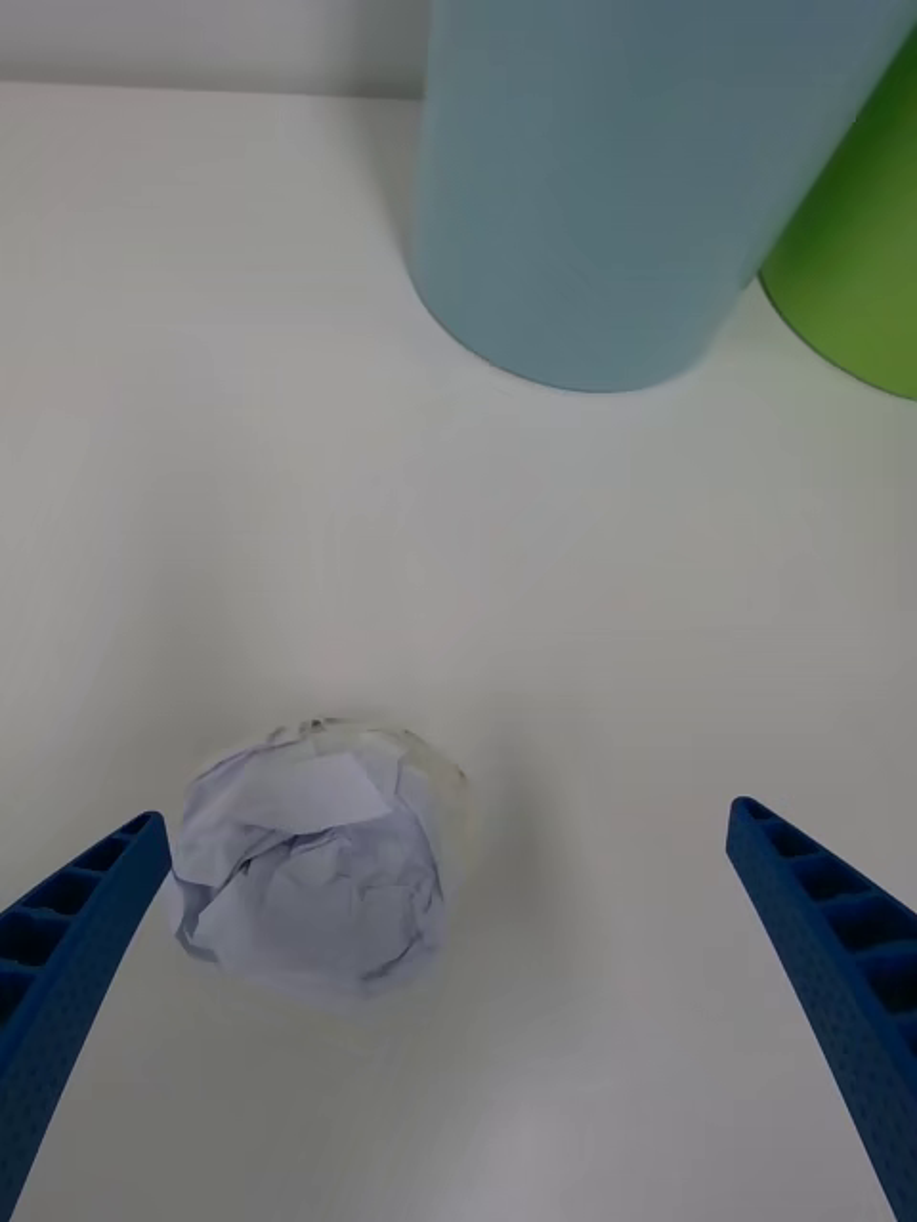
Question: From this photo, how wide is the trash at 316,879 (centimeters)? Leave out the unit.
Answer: 6.4

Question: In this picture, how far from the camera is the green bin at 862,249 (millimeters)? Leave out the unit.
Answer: 314

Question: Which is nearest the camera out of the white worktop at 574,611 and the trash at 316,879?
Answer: trash

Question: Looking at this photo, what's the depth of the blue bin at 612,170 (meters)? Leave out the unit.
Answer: 0.230

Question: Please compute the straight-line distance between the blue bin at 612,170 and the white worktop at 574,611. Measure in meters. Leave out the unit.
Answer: 0.142

